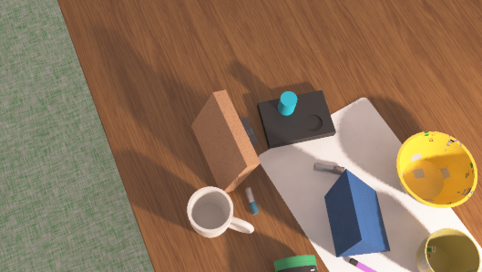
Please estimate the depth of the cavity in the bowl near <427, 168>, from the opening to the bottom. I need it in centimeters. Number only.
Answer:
5.9
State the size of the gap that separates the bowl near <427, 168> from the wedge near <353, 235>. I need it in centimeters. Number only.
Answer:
4.1
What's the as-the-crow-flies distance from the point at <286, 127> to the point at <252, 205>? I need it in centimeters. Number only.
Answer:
14.9
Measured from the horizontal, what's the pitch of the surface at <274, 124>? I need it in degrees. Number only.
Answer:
0
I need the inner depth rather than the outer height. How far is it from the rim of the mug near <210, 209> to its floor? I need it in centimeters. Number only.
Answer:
7.0
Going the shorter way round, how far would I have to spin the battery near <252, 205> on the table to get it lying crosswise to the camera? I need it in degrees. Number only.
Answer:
72
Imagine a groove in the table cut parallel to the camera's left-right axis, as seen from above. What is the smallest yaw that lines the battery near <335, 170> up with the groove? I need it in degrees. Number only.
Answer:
9
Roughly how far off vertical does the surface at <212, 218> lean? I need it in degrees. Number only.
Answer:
90
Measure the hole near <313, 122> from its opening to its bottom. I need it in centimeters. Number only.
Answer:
0.4
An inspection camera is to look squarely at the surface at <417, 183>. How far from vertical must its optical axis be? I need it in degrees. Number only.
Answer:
0
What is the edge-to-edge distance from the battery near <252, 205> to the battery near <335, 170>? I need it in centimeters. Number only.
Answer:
11.1
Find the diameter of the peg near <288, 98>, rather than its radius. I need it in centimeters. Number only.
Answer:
2.8
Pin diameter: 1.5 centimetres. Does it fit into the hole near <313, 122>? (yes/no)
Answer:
Yes
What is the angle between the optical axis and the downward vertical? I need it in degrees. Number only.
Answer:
21
